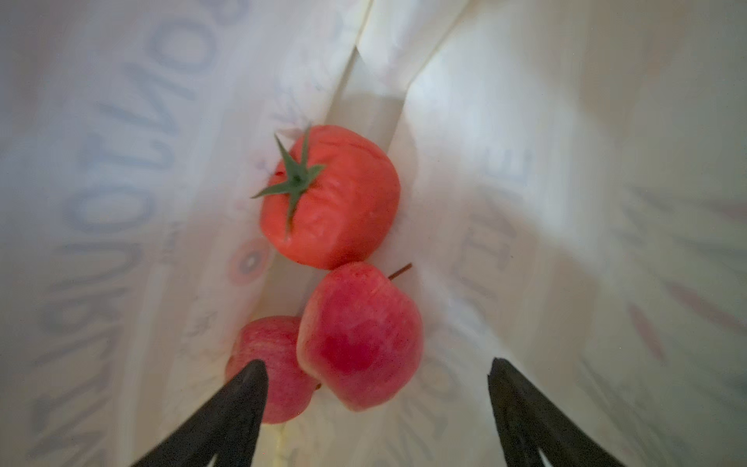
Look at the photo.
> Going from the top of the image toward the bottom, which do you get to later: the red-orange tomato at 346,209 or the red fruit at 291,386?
the red fruit
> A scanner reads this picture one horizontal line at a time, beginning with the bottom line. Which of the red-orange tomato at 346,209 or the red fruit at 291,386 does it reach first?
the red fruit
